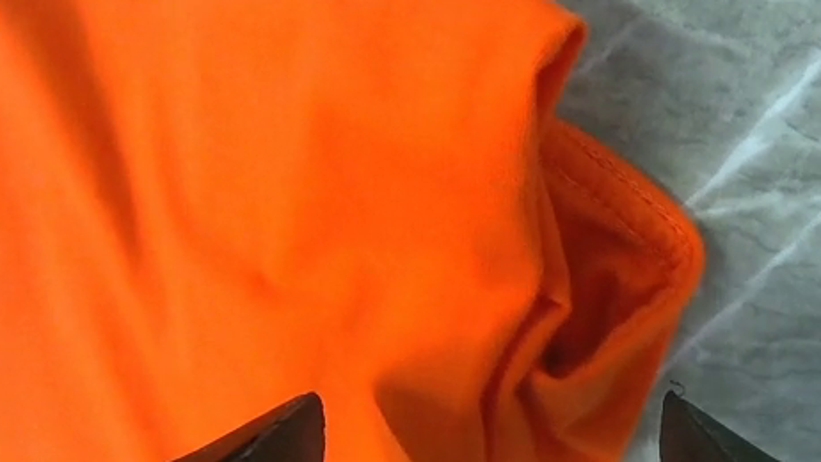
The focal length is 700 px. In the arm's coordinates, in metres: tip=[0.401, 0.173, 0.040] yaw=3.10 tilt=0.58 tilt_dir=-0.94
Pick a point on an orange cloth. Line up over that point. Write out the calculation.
Orange cloth: at (256, 162)
Spot straight below the gripper: (488, 413)
Offset right in the image: about -0.058 m
Offset up in the image: about 0.049 m
Image right, in the arm's axes = (cos(yaw), sin(yaw)) = (cos(3.10), sin(3.10)) = (-0.999, 0.042)
Image up, in the arm's axes = (-sin(yaw), cos(yaw)) = (-0.042, -0.999)
Move = offset right * image right + offset up * image up = -0.058 * (-0.999, 0.042) + 0.049 * (-0.042, -0.999) = (0.056, -0.051) m
Target = tip + move = (0.401, 0.173) + (0.056, -0.051) = (0.457, 0.122) m
Distance to move = sqrt(0.056^2 + (-0.051)^2) = 0.076 m
Already lined up (within 0.02 m)? 0.076 >= 0.02, so no
